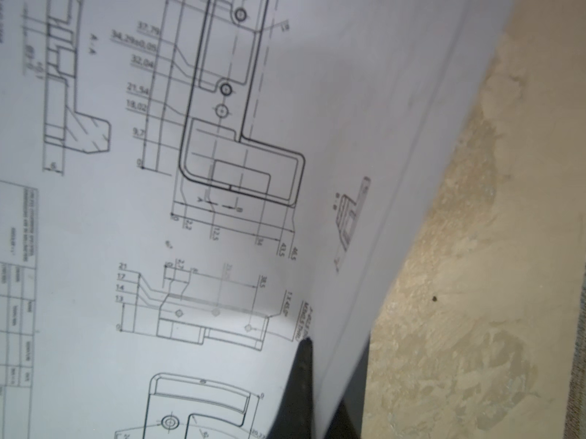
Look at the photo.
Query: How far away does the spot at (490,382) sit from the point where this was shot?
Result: 6.2 in
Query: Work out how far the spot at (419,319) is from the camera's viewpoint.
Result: 5.5 in
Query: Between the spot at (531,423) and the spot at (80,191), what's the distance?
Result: 12.2 in
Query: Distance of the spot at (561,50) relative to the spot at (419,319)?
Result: 6.0 in
